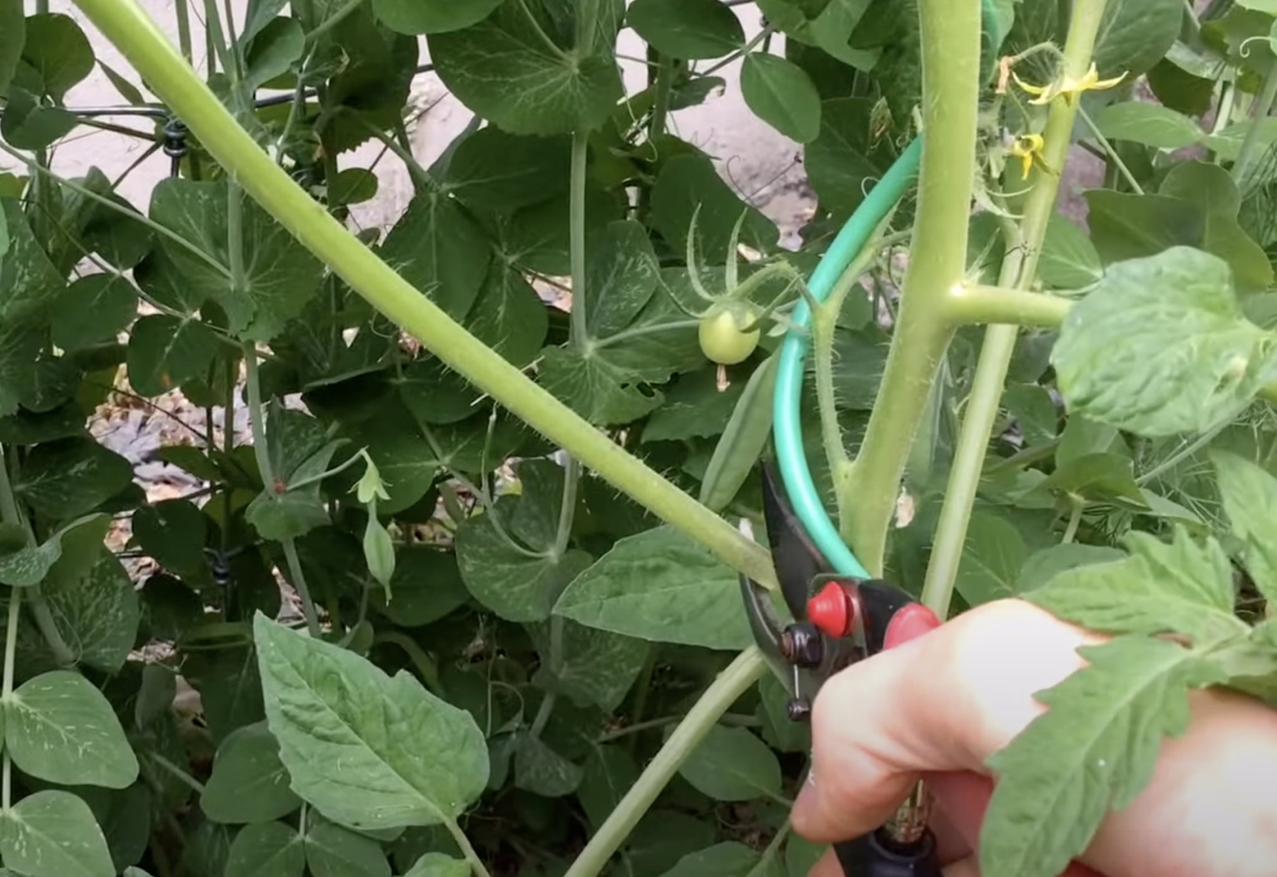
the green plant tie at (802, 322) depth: 14 inches
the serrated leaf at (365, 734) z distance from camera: 14 inches
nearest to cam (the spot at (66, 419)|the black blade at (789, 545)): The black blade at (789, 545)
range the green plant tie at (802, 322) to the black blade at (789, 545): 2 inches
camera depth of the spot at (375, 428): 19 inches
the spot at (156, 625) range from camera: 21 inches
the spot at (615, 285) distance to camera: 18 inches
